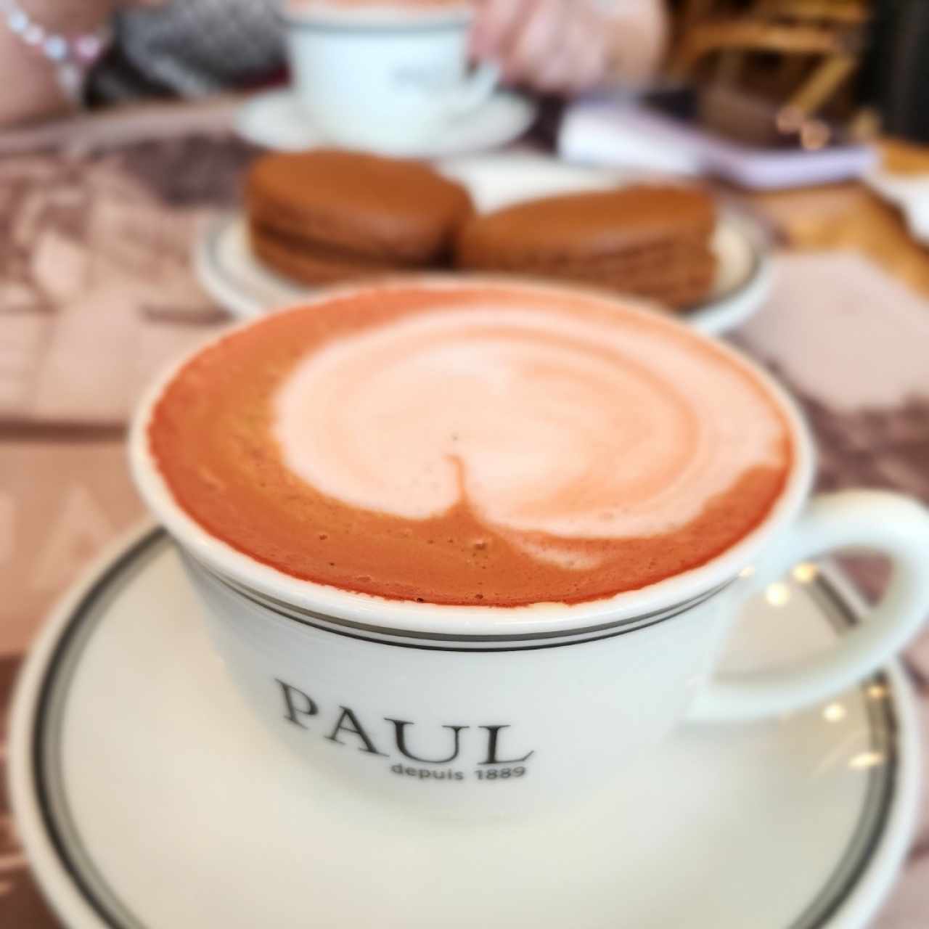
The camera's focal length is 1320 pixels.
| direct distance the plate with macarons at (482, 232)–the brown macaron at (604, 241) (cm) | 3.2 |
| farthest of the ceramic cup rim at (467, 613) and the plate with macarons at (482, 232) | plate with macarons |
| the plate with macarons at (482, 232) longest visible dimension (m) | 0.154 |
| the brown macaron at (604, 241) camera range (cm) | 34.8 |
